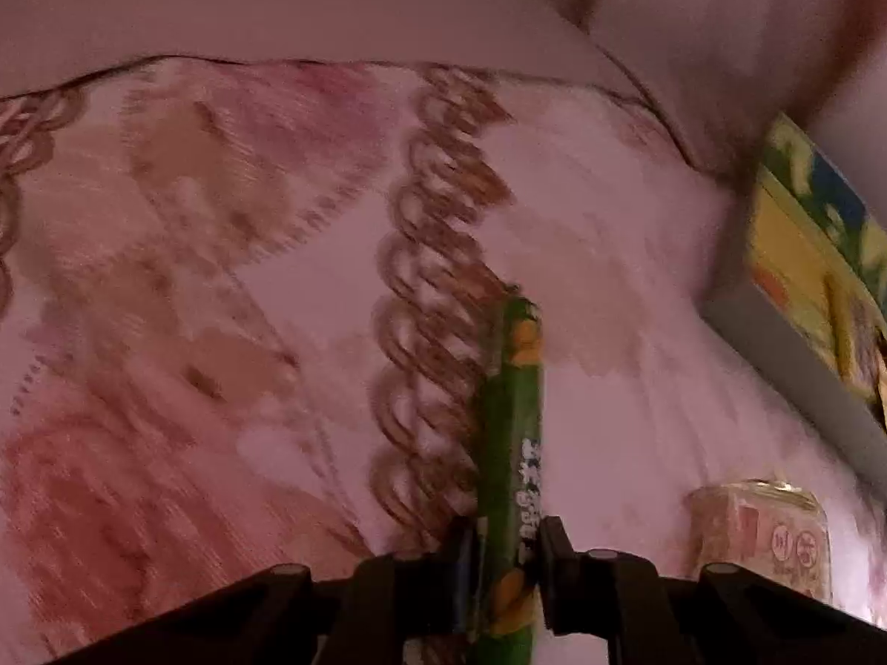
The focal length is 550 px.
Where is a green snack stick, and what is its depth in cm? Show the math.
Position in the image: (507, 450)
Edge pixels: (478, 484), (540, 487)
Apparent size = sqrt((540 - 478)**2 + (487 - 484)**2) = 62 px
Actual size ~ 1.7 cm
Depth = focal length * actual size / apparent size = 550 * 1.7 / 62 = 15.1 cm
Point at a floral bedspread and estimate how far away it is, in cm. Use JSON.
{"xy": [198, 296], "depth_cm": 13.6}
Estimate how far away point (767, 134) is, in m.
0.367
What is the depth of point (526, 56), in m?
0.249
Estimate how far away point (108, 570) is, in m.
0.106
